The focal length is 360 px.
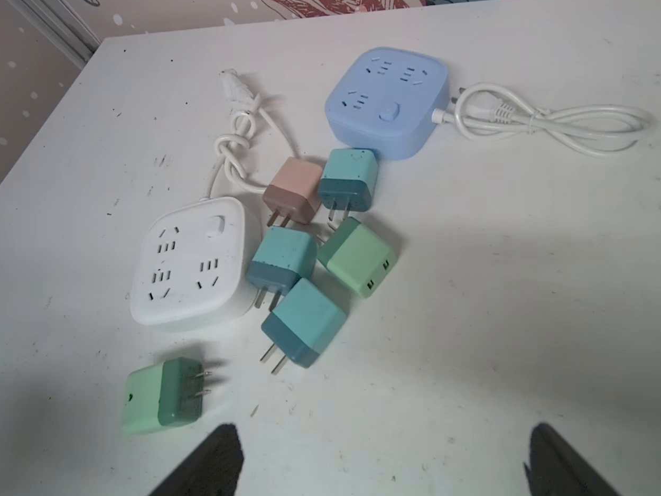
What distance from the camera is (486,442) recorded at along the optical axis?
206 mm

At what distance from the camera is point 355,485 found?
0.224m

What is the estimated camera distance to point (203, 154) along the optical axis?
1.332 ft

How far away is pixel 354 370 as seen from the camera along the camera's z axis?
0.830 ft

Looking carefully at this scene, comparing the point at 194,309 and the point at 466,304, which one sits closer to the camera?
the point at 466,304

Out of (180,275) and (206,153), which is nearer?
(180,275)

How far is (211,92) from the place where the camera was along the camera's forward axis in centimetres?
45.0

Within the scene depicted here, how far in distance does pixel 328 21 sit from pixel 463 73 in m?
0.196

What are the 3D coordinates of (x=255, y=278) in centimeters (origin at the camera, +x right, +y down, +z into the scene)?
(-5.4, 2.1, 28.4)

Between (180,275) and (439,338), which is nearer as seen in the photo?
(439,338)

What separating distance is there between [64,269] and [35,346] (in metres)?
0.070

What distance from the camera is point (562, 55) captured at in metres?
0.299

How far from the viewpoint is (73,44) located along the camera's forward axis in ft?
2.037

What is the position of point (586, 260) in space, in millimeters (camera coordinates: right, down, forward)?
(179, 8, 224)

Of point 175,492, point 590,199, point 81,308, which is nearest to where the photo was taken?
point 175,492

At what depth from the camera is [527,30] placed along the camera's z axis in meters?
0.325

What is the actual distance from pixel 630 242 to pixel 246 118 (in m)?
0.344

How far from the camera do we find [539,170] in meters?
0.263

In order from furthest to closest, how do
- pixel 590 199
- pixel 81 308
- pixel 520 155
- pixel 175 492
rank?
pixel 81 308
pixel 520 155
pixel 590 199
pixel 175 492

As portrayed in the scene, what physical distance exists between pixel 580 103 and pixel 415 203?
165 mm

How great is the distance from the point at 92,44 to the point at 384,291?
2.133 ft

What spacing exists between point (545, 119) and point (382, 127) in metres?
0.134

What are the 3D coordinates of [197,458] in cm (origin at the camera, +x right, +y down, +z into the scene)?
(-2.8, 4.3, 8.5)
